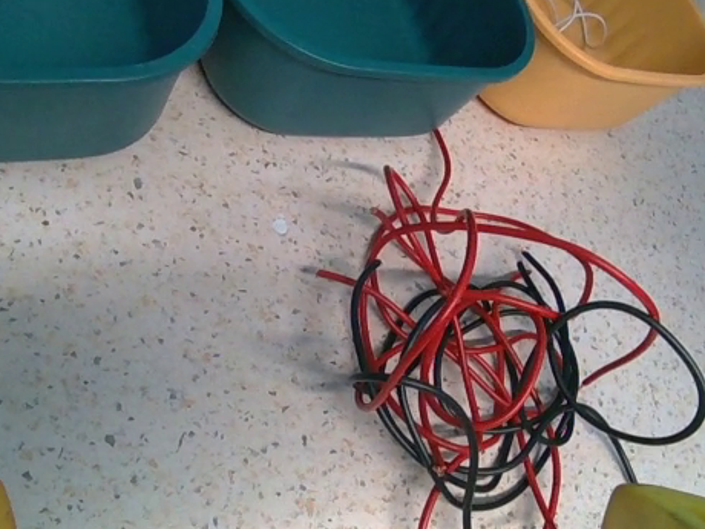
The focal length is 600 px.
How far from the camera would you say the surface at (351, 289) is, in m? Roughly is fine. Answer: 0.27 m
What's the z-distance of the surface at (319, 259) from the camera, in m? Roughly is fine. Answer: 0.27 m
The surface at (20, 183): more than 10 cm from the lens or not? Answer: yes
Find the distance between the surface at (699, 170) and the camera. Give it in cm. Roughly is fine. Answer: 46 cm
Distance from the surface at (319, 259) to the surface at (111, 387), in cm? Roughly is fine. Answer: 11 cm
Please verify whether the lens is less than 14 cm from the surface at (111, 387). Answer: no
